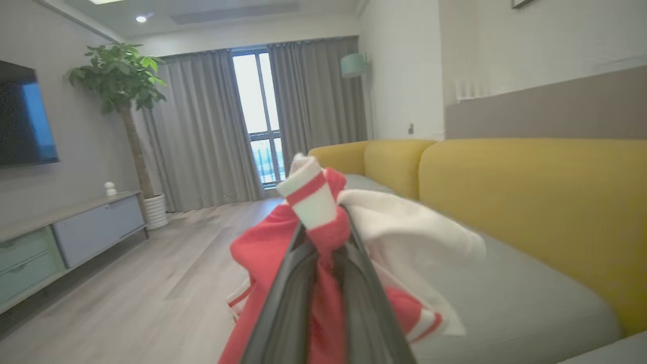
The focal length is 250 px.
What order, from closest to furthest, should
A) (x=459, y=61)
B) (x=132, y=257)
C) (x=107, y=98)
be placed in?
(x=459, y=61) → (x=132, y=257) → (x=107, y=98)

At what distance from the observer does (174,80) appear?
320.6cm

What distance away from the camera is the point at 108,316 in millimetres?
1287

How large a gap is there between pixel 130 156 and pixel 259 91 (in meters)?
1.810

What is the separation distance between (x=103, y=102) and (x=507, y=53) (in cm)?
349.8

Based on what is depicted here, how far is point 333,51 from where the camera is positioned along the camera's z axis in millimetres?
3349

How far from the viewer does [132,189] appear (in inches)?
110.02

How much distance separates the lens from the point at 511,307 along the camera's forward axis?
0.558m

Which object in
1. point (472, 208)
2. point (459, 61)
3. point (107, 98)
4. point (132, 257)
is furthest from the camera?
point (107, 98)

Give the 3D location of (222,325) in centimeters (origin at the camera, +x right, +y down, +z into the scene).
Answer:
(-47.5, 62.3, 114.2)

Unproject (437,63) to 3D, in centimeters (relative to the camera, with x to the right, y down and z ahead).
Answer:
(78.7, -89.0, 168.2)

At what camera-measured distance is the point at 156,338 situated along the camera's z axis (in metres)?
1.099

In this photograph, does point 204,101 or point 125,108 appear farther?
point 204,101

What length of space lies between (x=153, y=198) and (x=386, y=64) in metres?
2.892

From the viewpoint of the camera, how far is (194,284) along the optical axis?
4.996 ft

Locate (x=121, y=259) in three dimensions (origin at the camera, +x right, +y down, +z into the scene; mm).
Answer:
(-1712, 563, 2032)

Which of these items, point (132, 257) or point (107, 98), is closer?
point (132, 257)

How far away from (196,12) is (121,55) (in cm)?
96.3

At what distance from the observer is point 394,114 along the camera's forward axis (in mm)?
2531

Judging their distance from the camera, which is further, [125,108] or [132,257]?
[125,108]

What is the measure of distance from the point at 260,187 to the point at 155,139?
5.055 ft

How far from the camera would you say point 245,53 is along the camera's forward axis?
3.320 metres

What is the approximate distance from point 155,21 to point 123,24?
0.353m
